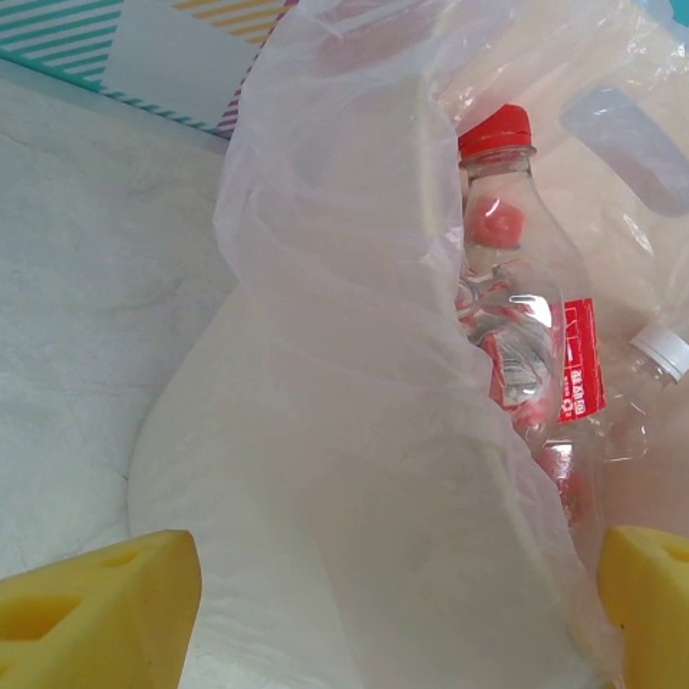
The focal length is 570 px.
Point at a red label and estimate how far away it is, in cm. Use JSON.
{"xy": [583, 391], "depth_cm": 21.6}
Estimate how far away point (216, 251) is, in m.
0.41
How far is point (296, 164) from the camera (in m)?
0.11
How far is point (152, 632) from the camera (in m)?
0.08
